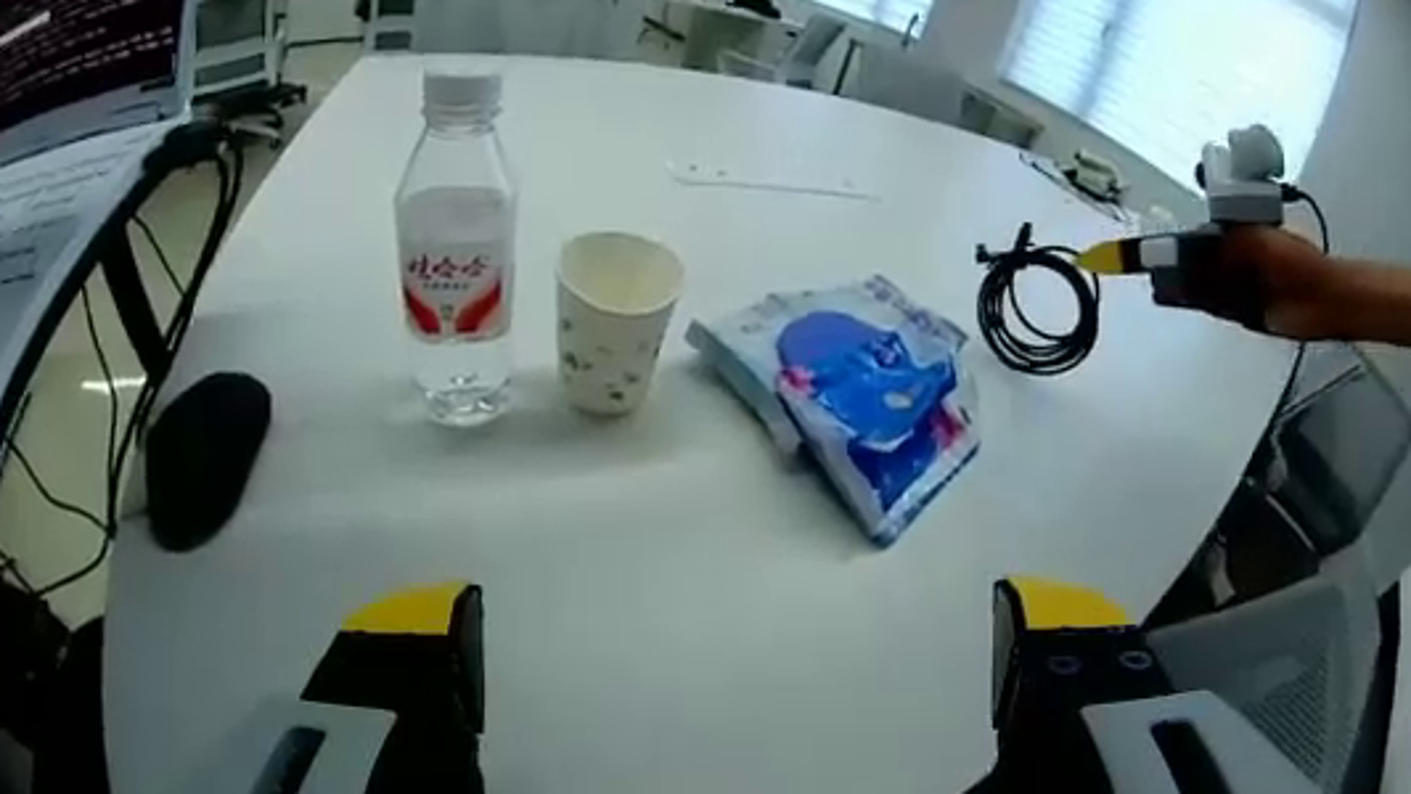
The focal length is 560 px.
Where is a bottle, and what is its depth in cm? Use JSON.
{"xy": [454, 205], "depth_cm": 18.9}
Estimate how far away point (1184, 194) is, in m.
1.90
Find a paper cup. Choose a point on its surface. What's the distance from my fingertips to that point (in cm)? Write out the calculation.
Where the fingertips would meet: pixel (728, 562), depth: about 12.4 cm
Paper cup: pixel (620, 281), depth: about 28.9 cm
Forward = object depth - fingertip depth = 28.9 - 12.4 = 16.5 cm
Right of the fingertips: about -6.0 cm
Down from the fingertips: about -8.4 cm
Distance = sqrt(forward^2 + right^2 + down^2) = sqrt(16.5^2 + (-6.0)^2 + (-8.4)^2) = 19.5 cm
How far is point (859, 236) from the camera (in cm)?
58.4
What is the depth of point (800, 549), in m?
0.26
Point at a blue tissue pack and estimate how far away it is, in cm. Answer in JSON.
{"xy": [856, 377], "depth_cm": 34.7}
